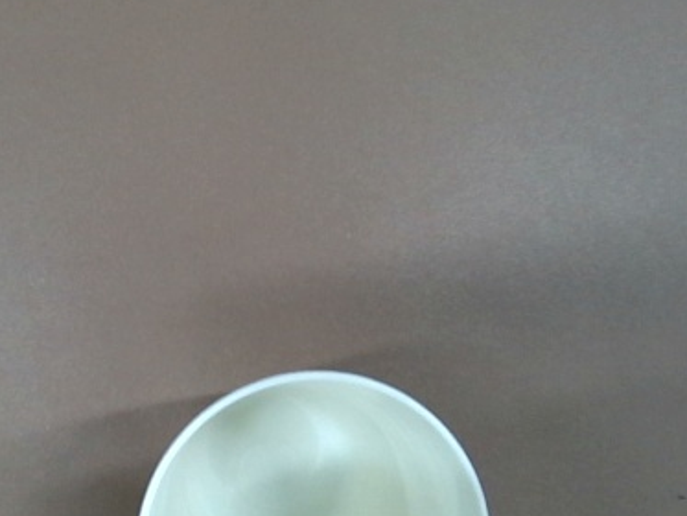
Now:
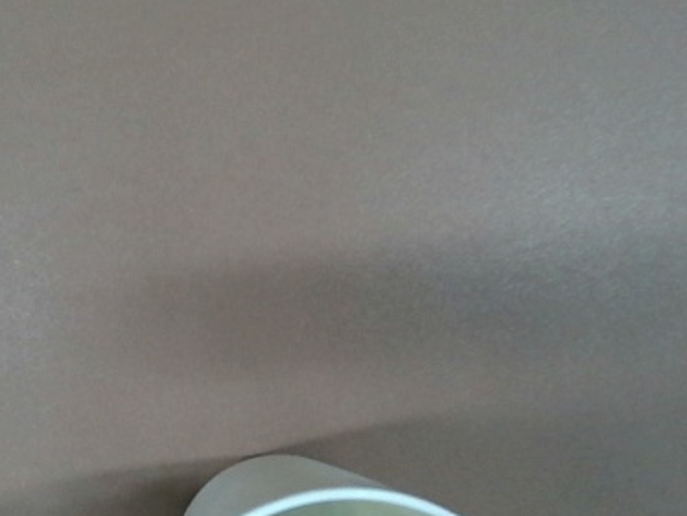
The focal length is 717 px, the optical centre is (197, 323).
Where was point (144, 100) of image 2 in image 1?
[131, 92]
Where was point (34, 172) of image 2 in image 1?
[41, 159]
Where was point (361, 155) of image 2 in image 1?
[320, 127]
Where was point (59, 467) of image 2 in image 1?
[77, 410]
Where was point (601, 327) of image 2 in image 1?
[539, 262]
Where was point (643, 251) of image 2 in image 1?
[571, 194]
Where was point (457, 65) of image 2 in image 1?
[398, 45]
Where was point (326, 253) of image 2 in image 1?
[295, 213]
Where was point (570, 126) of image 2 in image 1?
[499, 91]
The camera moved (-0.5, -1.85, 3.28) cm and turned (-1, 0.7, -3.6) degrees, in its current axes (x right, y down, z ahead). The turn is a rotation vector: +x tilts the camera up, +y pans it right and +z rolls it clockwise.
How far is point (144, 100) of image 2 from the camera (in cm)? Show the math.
In image 1: (131, 92)
Lens distortion: small
With the camera's turn undone = (131, 92) rotated by (1, -0.7, 3.6) degrees = (137, 74)
Shift in y = 74 - 100 = -26 px
Pixels from centre = 74 - 323 = -249 px
Depth = (focal length × move down - pixels from centre × move ahead) / shift = (717 × (-1.85) - (-249) × 3.28) / (-26) = (-1326.45 - (-816.72)) / (-26) = -509.73 / (-26) = 19.6 cm
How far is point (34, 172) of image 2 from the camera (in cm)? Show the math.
In image 1: (41, 159)
Lens distortion: small
With the camera's turn undone = (41, 159) rotated by (1, -0.7, 3.6) degrees = (42, 135)
Shift in y = 135 - 172 = -37 px
Pixels from centre = 135 - 323 = -188 px
Depth = (focal length × move down - pixels from centre × move ahead) / shift = (717 × (-1.85) - (-188) × 3.28) / (-37) = (-1326.45 - (-616.64)) / (-37) = -709.81 / (-37) = 19.2 cm
